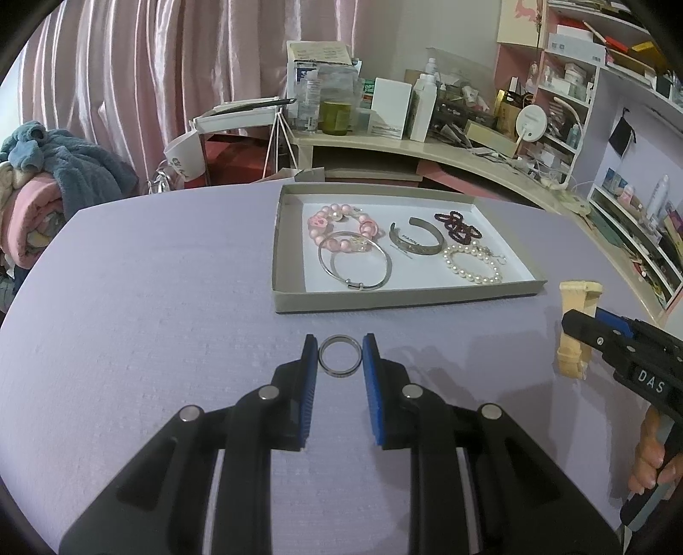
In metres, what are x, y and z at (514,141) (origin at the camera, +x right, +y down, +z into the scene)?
(0.700, -0.553, 0.779)

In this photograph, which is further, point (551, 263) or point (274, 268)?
point (551, 263)

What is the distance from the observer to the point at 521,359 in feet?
0.639

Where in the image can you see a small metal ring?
[340,361]

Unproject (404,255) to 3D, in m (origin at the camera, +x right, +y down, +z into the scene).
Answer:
(0.071, -0.026, 0.282)

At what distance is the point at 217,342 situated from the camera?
188mm

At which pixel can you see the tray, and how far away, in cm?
(406,301), 22.1 cm

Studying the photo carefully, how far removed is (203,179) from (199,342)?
0.552 metres

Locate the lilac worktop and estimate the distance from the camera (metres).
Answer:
(150, 299), 0.207 metres

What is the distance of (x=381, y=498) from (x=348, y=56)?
38.98 inches

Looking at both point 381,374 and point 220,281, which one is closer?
point 381,374

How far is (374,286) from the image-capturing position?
241 mm

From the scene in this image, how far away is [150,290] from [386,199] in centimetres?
31.7

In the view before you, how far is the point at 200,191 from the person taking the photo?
0.363m

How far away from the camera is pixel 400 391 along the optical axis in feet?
0.259

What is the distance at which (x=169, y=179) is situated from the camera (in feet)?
2.206

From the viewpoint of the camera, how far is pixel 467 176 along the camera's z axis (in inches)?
27.45

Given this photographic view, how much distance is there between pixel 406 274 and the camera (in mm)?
260

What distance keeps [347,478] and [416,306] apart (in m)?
0.157

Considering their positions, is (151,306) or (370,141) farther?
(370,141)
